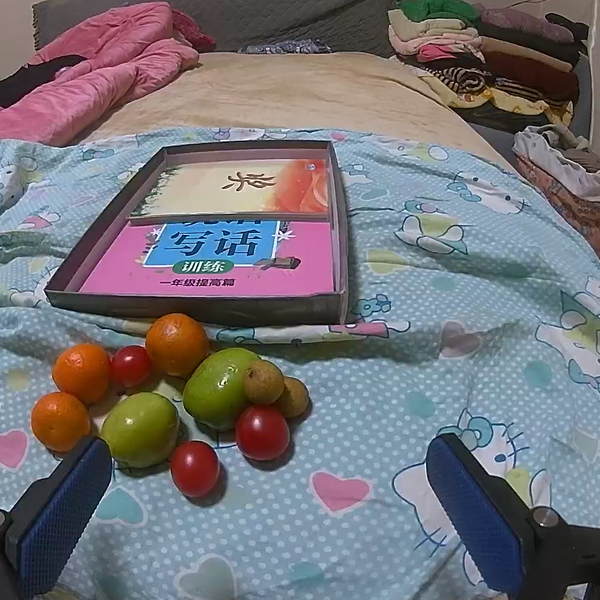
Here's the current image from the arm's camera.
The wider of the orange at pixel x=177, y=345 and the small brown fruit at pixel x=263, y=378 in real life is the orange.
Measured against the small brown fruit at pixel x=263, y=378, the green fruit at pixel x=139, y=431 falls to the left in the image.
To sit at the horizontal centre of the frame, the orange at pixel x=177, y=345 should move right.
